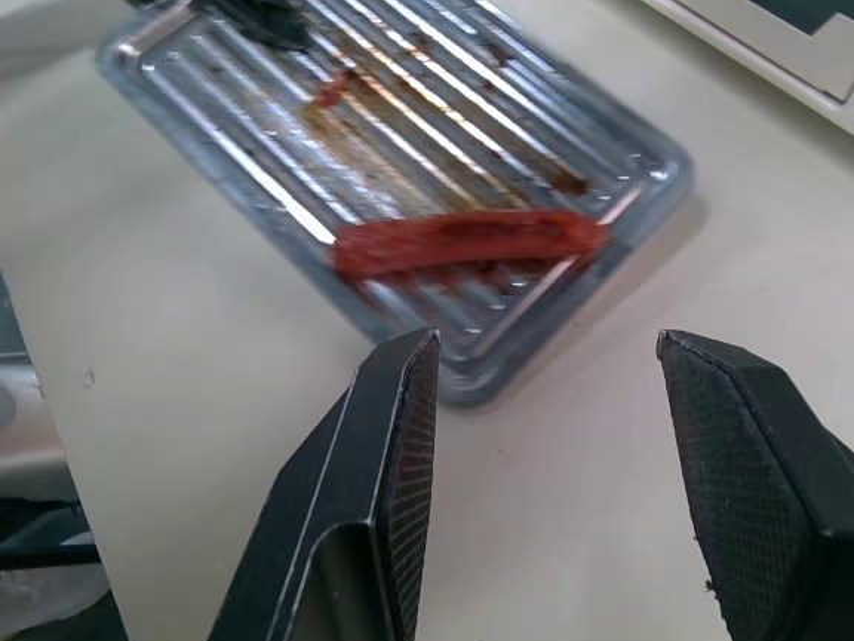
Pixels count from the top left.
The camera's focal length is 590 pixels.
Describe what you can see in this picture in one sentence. A pair of dark gripper fingers is over a pale tabletop, near a stained, ridged metal tray holding a long reddish item.
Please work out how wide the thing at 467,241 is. 2.0 centimeters
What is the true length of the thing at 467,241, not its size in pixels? 11.0 centimeters
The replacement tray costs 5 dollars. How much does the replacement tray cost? The replacement tray costs 5 dollars.
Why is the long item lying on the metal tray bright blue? It isn't blue; the long item on the tray is red.
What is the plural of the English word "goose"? Geese
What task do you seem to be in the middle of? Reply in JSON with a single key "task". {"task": "handling a long red food-like item on a ridged metal tray"}
